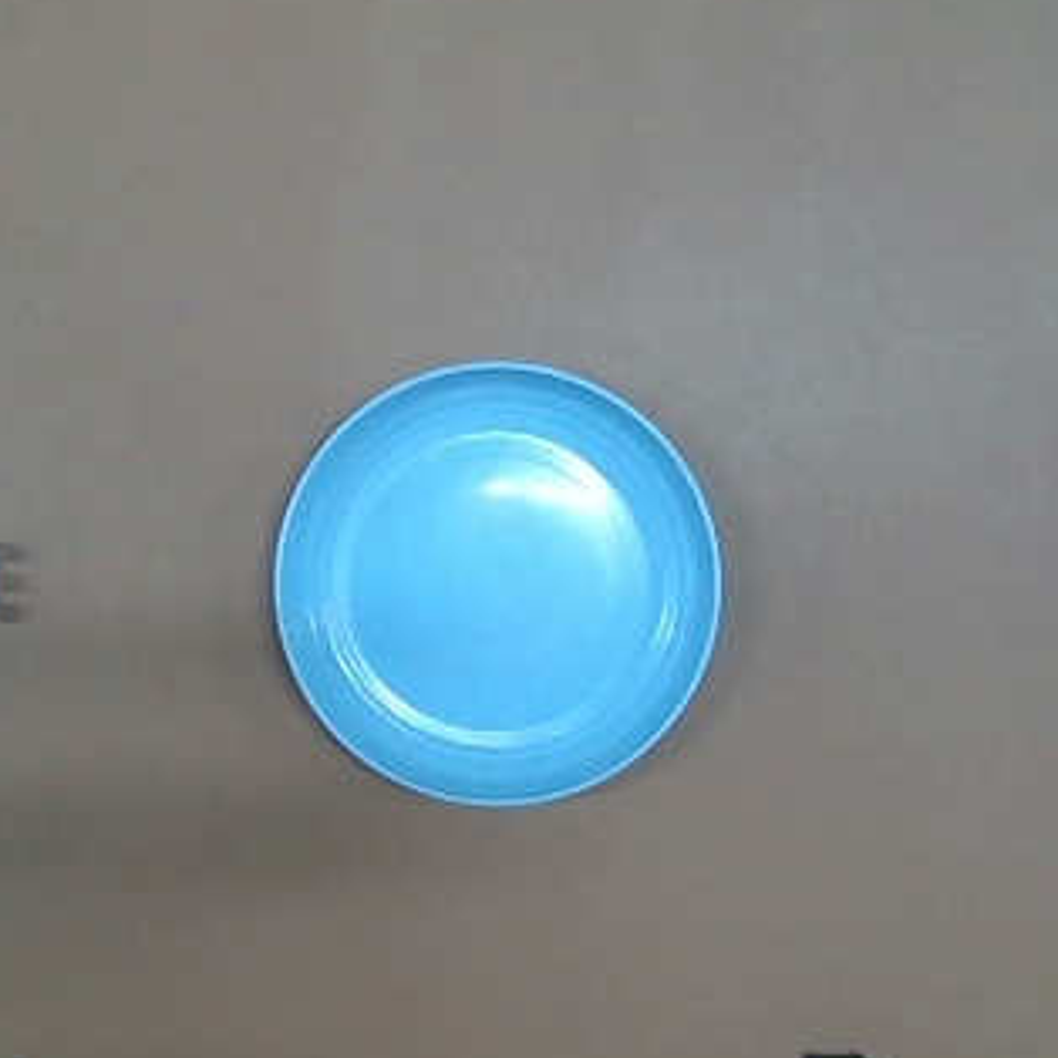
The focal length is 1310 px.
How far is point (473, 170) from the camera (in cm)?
58.2
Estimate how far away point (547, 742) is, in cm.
59.7
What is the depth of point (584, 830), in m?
0.61
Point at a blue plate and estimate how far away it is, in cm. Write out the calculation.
Pixel: (493, 561)
Opposite edges: (277, 584), (719, 584)
Size in the image = 719 - 277 = 442 px
True size: about 19.6 cm
Distance = focal length * true size / size in the image = 1310 * 19.6 / 442 = 58.1 cm
